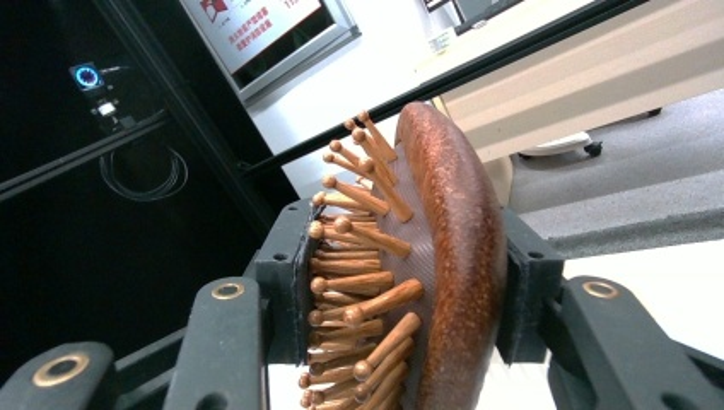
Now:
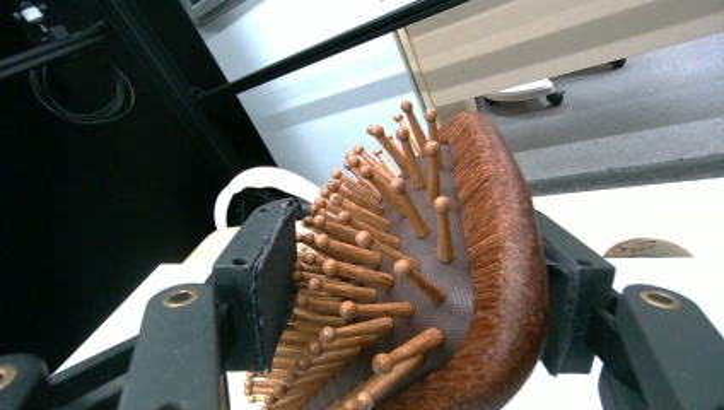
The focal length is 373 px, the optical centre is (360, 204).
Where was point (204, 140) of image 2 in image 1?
[249, 211]
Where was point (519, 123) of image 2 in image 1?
[560, 176]
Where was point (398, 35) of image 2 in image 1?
[433, 101]
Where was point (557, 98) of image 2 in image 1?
[595, 148]
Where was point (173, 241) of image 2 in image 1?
hidden
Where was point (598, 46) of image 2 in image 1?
[637, 96]
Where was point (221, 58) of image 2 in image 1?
[266, 134]
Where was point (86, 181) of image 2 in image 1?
[141, 256]
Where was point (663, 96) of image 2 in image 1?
[712, 139]
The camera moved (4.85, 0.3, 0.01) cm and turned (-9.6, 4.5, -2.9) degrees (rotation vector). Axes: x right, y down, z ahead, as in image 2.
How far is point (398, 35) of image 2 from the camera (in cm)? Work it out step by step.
Match in image 1: (433, 101)
Lens distortion: small
Without the rotation = (433, 101) rotated by (9.6, -4.5, 2.9) degrees = (413, 35)
Parallax in x = 413 − 398 = 15 px
Pixels from centre = 413 − 360 = 53 px
Depth = (focal length × move right − pixels from centre × move ahead) / parallax = (373 × 4.85 − 53 × 0.01) / 15 = (1809.05 − 0.53) / 15 = 1808.52 / 15 = 120.6 cm
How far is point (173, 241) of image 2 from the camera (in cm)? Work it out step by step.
Match in image 1: hidden, so can't triangulate
Estimated depth ≈ 140.9 cm
